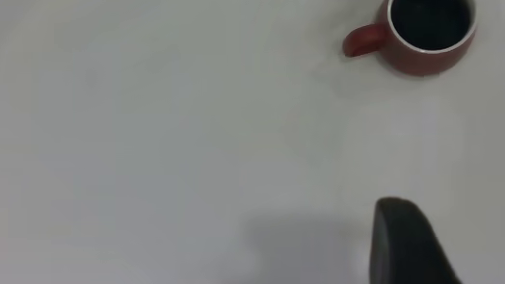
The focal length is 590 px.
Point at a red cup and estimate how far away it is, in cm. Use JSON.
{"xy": [379, 36], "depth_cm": 56.0}
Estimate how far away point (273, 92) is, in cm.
64.1
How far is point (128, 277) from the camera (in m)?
0.633
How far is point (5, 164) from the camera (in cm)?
67.8
